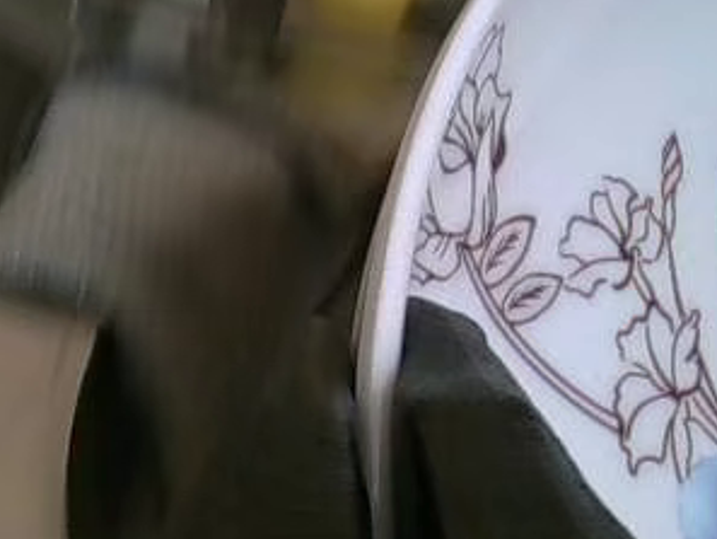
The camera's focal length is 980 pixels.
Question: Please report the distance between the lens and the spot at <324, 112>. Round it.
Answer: 33 cm

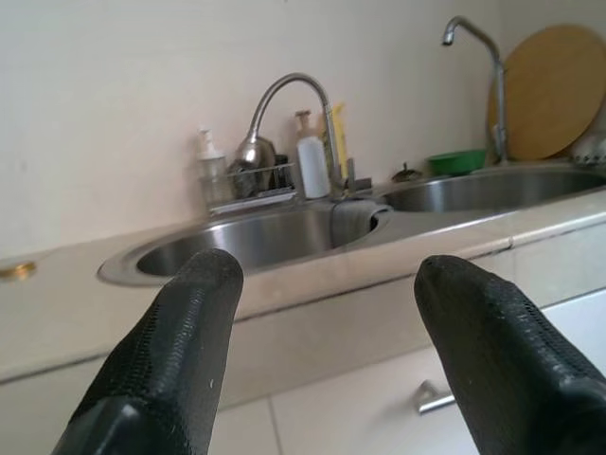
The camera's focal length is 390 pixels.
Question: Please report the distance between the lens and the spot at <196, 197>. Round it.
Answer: 84 cm

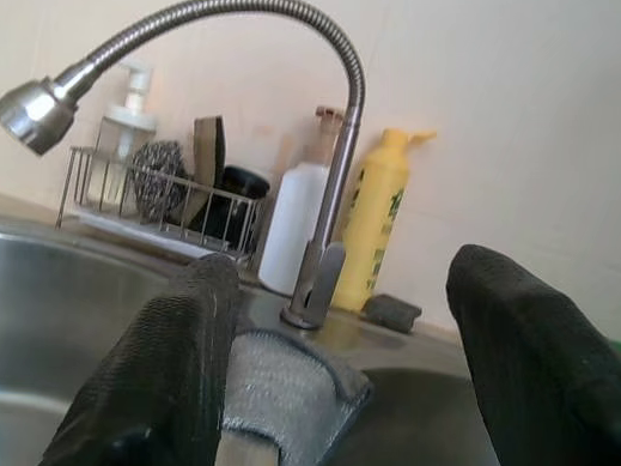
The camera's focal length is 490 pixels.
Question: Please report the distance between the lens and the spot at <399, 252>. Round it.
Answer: 53 cm

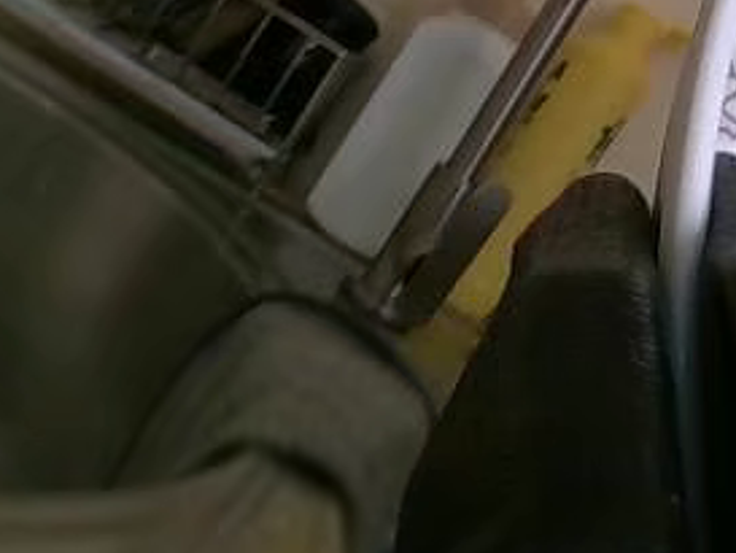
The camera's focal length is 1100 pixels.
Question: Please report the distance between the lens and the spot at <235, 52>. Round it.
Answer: 55 cm

